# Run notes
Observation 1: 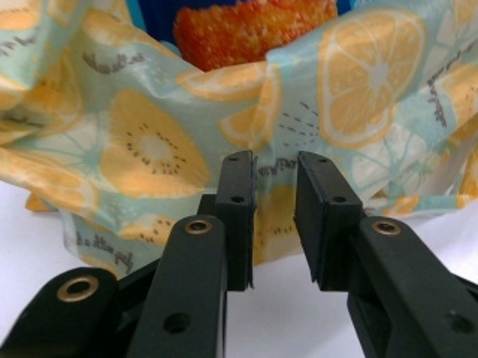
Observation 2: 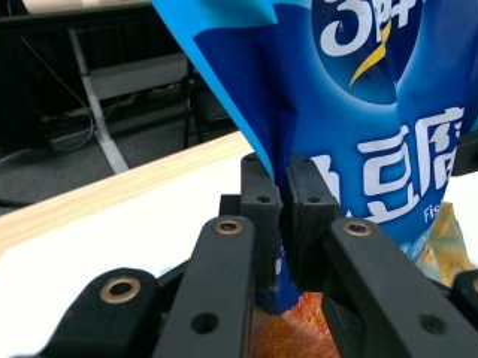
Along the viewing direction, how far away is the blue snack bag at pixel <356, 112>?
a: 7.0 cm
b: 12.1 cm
b
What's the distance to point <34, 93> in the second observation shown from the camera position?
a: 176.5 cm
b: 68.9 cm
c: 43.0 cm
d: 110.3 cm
a
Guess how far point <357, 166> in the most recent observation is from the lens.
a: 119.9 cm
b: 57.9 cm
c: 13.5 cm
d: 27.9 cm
c
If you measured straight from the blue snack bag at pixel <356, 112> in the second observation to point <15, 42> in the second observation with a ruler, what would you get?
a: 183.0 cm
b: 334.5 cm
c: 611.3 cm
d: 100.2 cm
a
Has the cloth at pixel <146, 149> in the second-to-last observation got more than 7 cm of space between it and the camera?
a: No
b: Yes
b
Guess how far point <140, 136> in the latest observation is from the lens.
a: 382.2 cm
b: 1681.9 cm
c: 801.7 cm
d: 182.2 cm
d
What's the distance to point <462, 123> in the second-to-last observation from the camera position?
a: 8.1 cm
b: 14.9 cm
b
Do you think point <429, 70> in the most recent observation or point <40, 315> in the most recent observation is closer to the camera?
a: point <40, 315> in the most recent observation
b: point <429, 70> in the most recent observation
b
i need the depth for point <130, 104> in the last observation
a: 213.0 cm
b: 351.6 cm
a
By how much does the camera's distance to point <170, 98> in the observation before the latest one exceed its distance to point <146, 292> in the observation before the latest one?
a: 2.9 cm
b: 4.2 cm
b
